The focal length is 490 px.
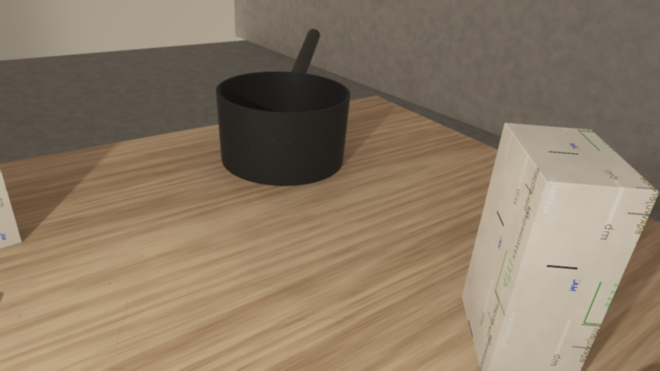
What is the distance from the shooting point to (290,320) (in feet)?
1.304

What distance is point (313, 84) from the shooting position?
0.693 m

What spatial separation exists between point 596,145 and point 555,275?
0.094 m

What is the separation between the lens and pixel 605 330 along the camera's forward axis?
0.409 m

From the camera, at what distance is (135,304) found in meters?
0.403

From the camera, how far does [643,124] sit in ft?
8.211

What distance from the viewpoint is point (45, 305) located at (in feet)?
1.298

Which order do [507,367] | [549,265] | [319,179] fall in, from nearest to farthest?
[549,265] → [507,367] → [319,179]

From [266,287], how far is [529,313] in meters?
0.218

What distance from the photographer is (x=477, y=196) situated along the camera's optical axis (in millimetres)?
601

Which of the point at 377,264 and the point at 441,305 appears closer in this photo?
the point at 441,305

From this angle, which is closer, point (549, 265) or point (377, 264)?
point (549, 265)

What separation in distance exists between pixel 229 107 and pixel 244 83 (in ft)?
0.386

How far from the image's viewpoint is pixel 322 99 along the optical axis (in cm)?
69.4

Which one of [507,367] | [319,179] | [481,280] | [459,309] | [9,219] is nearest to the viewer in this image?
[507,367]

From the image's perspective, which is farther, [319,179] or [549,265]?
[319,179]

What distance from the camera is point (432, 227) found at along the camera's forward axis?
53.4 centimetres

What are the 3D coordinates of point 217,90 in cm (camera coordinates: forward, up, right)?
(60.4, 11.8, -13.9)

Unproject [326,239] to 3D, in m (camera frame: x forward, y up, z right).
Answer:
(0.501, -0.056, -0.003)

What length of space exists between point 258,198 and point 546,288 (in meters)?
0.342

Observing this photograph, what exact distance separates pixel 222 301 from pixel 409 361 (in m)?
0.162

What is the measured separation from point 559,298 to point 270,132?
35.4 centimetres

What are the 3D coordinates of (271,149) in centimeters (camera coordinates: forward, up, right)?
(57.0, 4.2, -6.9)
